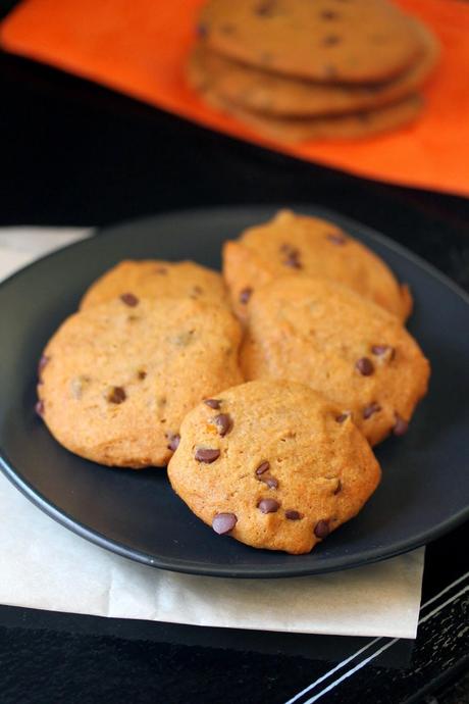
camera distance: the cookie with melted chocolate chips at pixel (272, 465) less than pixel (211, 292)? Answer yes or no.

yes

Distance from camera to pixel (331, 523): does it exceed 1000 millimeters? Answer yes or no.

no

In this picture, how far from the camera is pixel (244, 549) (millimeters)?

495 millimeters

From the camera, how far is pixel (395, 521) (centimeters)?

50.7 centimeters

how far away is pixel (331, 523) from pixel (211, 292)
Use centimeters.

12.3 centimeters

